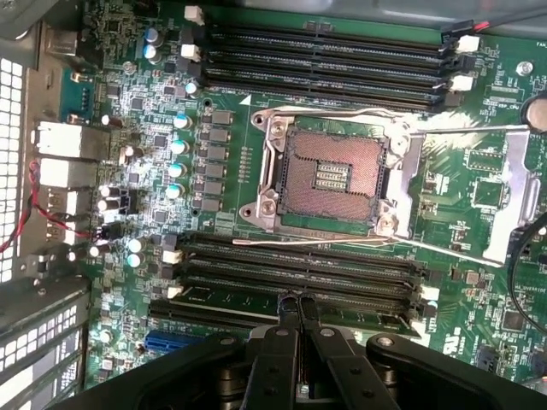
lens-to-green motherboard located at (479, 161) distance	7.6 inches
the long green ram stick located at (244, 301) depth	7.5 inches
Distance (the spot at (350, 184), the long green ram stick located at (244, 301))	3.6 inches
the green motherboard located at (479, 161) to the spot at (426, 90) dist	2.1 inches
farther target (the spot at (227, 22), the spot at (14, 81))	The spot at (227, 22)
